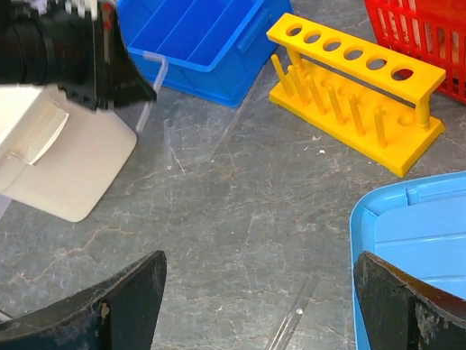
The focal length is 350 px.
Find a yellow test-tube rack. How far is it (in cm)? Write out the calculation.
Pixel: (392, 131)
Edge pixels: (275, 68), (442, 130)
Span in pixels = √((442 − 275)² + (130 − 68)²) = 178 px
Actual span ≈ 21.9 cm
Depth = focal length × actual span / span in pixels = 350 × 21.9 / 178 = 43.1 cm
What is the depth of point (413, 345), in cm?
9.3
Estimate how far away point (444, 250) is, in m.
0.344
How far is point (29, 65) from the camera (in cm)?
28.7
